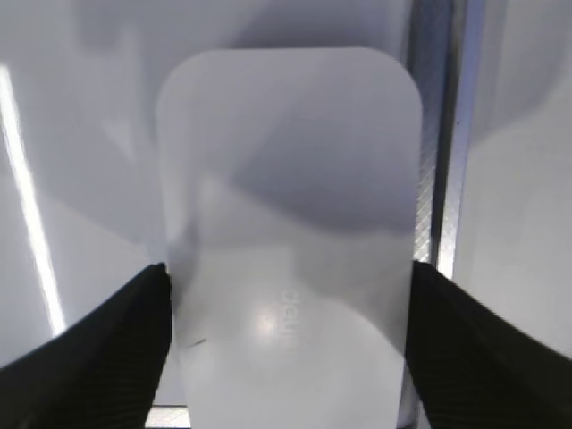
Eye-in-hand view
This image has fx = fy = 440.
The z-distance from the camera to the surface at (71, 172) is 156 mm.
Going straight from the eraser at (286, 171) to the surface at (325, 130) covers 12 mm.
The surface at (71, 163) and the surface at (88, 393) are 101 mm apart.
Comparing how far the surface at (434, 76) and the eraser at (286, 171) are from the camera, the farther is the surface at (434, 76).
